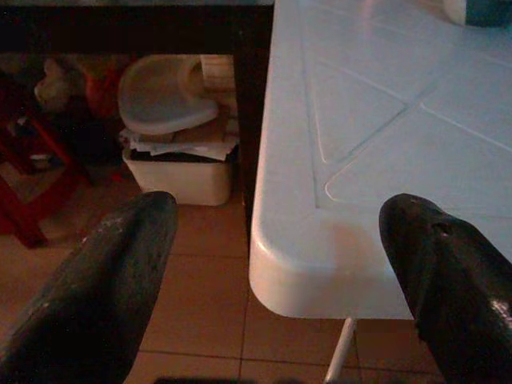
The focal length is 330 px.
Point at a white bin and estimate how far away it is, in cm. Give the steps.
Location: (196, 183)
Edge pixels: (132, 173), (230, 186)
Size in the image = sqrt((230 - 132)^2 + (186 - 173)^2) = 99 px
Actual size: about 27.9 cm
Depth = focal length * actual size / size in the image = 330 * 27.9 / 99 = 93.0 cm
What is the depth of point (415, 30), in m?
0.290
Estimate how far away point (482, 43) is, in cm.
27.1
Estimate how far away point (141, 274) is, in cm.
7.3
